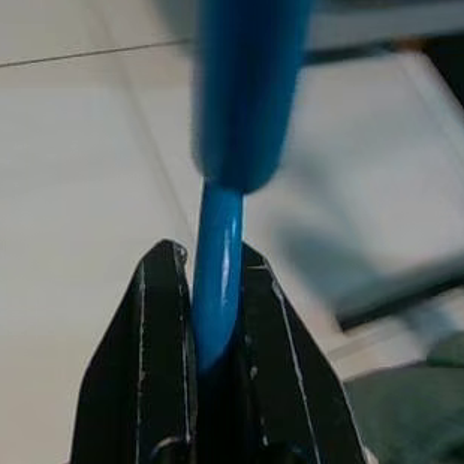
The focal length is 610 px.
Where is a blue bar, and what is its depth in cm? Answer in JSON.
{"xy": [222, 205], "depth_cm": 8.0}
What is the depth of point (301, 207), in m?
0.933
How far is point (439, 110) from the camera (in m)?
1.158
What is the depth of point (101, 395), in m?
0.073
